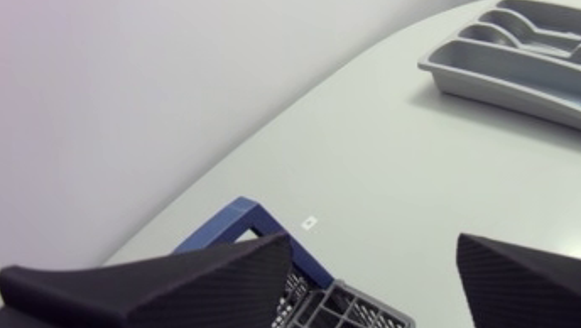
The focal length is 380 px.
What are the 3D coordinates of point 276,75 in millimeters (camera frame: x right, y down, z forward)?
(-30, -163, 700)

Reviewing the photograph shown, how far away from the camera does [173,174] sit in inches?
25.61

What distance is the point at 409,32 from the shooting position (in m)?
0.751

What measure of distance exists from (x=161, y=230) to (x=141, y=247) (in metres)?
0.045

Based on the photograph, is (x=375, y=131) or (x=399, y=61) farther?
(x=399, y=61)

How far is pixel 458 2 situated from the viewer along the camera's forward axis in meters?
0.908

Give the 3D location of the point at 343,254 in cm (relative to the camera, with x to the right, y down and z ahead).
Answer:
(5.6, 9.9, 40.7)

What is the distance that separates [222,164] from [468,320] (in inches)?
18.86

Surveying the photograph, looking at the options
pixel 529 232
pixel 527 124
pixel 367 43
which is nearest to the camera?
pixel 529 232

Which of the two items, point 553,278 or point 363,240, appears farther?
point 363,240

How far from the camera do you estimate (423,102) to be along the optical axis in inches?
21.47

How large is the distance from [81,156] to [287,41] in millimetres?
418

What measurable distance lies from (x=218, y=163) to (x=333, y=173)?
26.0cm

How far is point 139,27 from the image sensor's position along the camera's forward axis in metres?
0.539

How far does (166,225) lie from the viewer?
1.965ft

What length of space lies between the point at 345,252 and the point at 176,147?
14.43 inches

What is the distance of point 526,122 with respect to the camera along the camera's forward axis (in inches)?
16.46

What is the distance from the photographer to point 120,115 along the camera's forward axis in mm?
570

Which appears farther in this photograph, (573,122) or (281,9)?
(281,9)

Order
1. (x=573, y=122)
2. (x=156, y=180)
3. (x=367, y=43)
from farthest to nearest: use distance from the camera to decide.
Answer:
1. (x=367, y=43)
2. (x=156, y=180)
3. (x=573, y=122)

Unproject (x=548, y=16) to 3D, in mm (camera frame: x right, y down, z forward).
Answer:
(446, -266, 529)

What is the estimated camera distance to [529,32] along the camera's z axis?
52.6 cm

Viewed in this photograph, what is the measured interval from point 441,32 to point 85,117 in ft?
2.204
